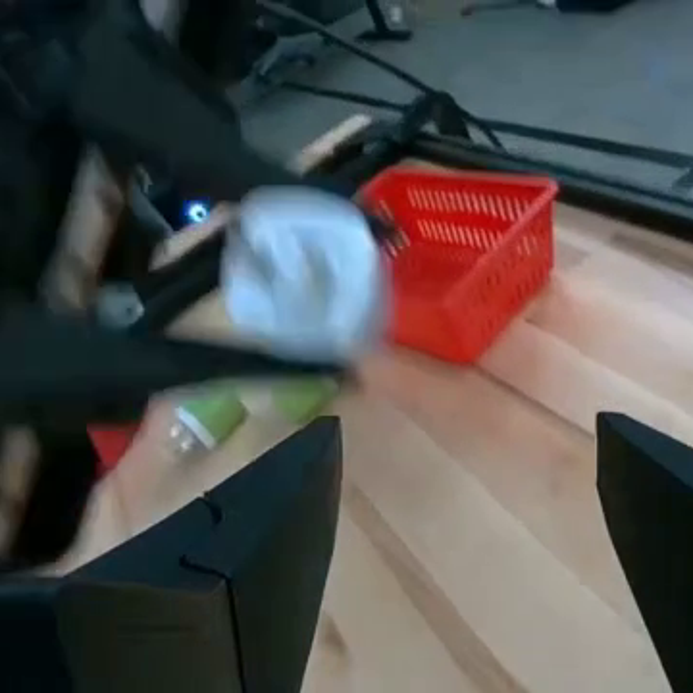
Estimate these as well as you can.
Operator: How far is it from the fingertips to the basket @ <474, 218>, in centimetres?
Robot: 32.4cm
